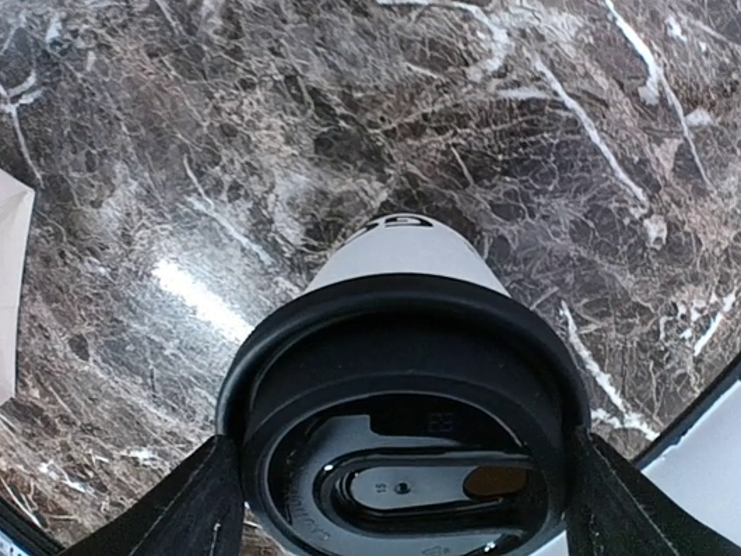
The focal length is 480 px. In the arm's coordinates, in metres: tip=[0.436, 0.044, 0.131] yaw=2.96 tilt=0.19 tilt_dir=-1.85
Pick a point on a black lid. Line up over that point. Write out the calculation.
Black lid: at (401, 444)
Going straight down, the gripper lands at: (404, 464)
Offset right in the picture ≈ 0.000 m
Offset up in the picture ≈ 0.013 m
Picture right, in the arm's axes = (cos(yaw), sin(yaw)) = (cos(2.96), sin(2.96)) = (-0.984, 0.181)
Picture up, in the arm's axes = (-sin(yaw), cos(yaw)) = (-0.181, -0.984)
Move = offset right · picture right + offset up · picture up = 0.000 · (-0.984, 0.181) + 0.013 · (-0.181, -0.984) = (-0.002, -0.013) m
Goal = tip + move = (0.436, 0.044) + (-0.002, -0.013) = (0.434, 0.031) m
Distance to move = √((-0.002)² + (-0.013)²) = 0.013 m
Lined up before moving (within 0.02 m)? 0.013 < 0.02, so yes
